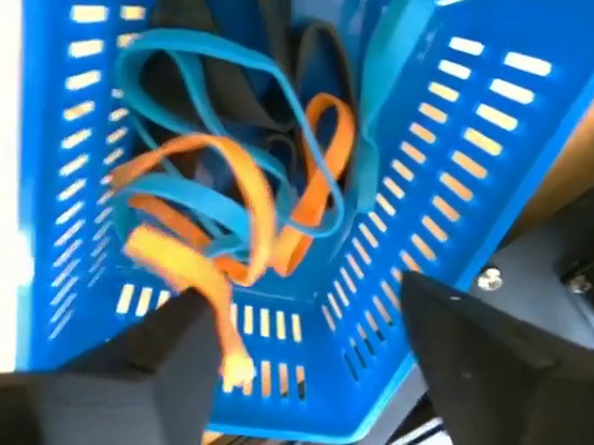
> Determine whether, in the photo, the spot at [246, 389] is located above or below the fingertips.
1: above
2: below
2
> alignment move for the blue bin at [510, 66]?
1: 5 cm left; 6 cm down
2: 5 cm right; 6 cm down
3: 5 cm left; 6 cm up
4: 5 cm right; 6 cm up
4
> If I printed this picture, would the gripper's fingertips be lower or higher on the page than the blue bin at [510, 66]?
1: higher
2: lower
2
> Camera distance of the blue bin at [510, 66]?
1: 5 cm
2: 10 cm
2
